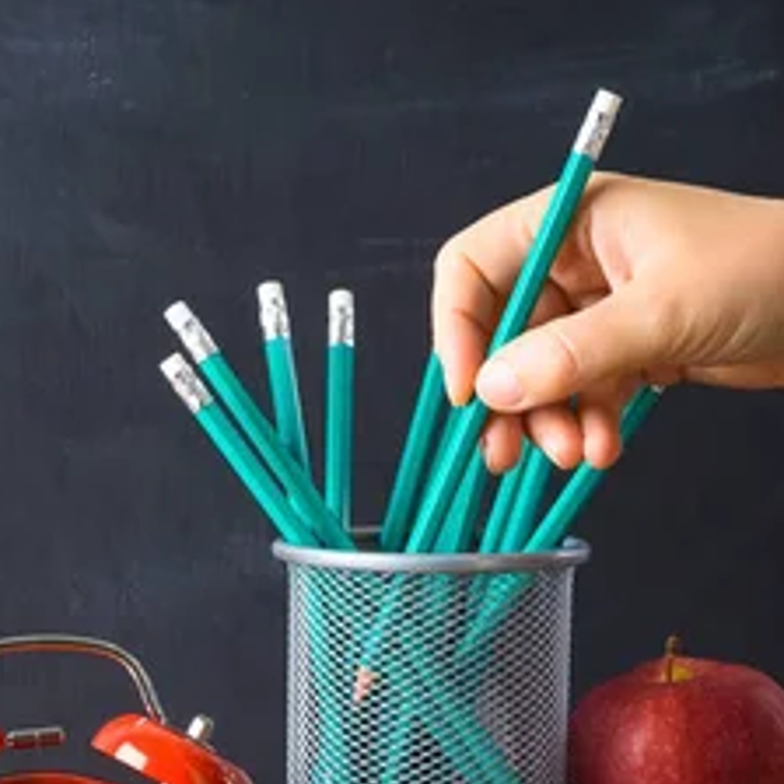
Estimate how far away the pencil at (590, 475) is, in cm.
139.3
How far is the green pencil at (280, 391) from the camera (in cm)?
140.4
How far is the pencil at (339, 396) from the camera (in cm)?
141.1
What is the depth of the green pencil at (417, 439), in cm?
140.2
